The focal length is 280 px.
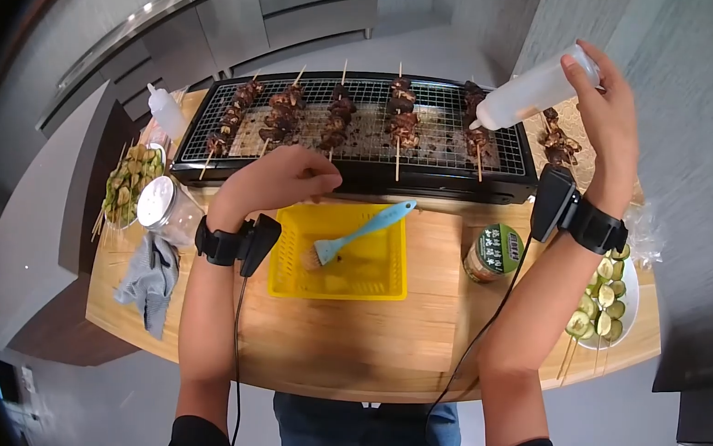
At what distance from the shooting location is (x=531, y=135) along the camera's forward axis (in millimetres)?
425

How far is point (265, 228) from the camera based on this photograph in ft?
0.96

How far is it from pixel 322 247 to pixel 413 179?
178 mm

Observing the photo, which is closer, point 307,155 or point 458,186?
point 307,155

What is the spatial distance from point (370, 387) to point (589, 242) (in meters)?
0.30

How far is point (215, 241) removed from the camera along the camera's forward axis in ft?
0.80

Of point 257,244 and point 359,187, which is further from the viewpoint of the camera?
point 359,187

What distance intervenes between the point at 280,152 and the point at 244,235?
0.303ft

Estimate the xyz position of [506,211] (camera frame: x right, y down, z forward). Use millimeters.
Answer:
(236, -19, 403)

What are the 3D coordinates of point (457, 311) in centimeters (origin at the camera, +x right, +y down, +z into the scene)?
(12.9, 11.6, 33.9)

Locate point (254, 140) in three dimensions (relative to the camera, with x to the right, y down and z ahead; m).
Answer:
(-0.194, -0.152, 0.487)

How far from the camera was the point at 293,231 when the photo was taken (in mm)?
383

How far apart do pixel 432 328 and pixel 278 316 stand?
19.7 cm

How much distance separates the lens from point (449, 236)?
1.215 feet

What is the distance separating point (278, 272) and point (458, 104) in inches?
14.83

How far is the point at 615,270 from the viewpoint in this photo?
0.991ft

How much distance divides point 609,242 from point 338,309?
308 mm

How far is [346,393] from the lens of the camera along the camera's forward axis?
1.054 feet

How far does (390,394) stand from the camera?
31.6 cm

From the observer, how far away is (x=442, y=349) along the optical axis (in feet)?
1.03
